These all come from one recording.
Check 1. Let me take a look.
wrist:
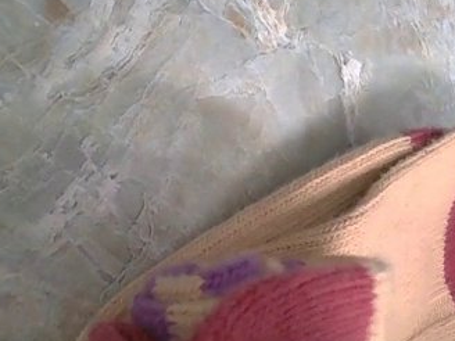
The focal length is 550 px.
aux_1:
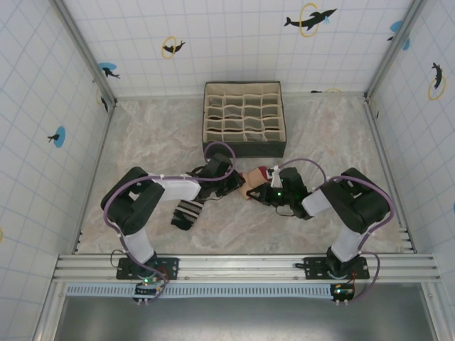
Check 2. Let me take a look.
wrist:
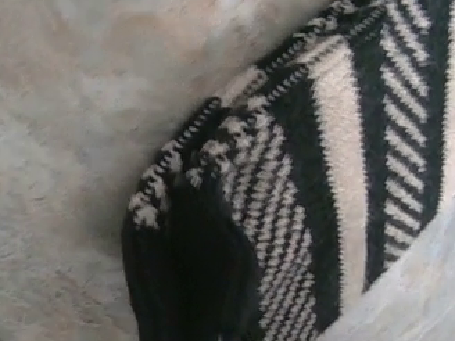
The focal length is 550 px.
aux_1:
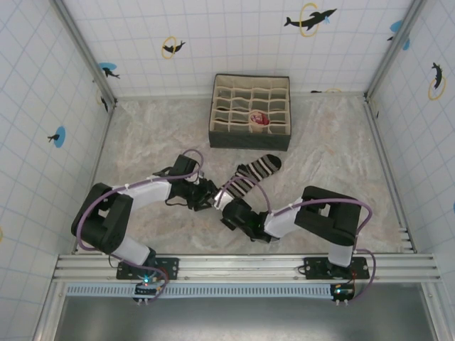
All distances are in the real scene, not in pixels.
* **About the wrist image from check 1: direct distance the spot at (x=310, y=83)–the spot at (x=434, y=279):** 6.1 cm
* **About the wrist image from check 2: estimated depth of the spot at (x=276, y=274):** 12.1 cm
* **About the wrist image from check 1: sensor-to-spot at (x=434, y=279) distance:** 14.3 cm
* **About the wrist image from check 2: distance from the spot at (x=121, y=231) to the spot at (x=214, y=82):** 3.0 cm
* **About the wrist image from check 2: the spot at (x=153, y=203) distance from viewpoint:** 9.0 cm
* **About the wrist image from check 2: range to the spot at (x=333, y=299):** 14.6 cm
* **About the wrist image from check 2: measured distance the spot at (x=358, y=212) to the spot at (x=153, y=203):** 6.2 cm
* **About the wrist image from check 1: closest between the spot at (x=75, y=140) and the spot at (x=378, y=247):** the spot at (x=75, y=140)
